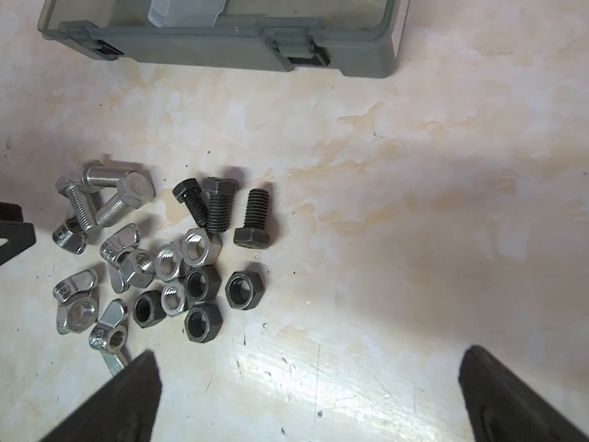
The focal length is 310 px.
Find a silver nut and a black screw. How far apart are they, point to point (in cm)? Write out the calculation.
Silver nut: at (200, 249), depth ≈ 22.1 cm
Black screw: at (188, 192), depth ≈ 21.8 cm
Gap in the image plane ≈ 3.8 cm
Depth gap = 22.1 − 21.8 = 0.3 cm
Total distance = √(gap in the image plane² + depth gap²) = √(3.8² + 0.3²) = 3.8 cm
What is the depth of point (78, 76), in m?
0.313
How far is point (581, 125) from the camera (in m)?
0.149
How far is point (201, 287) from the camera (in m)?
0.213
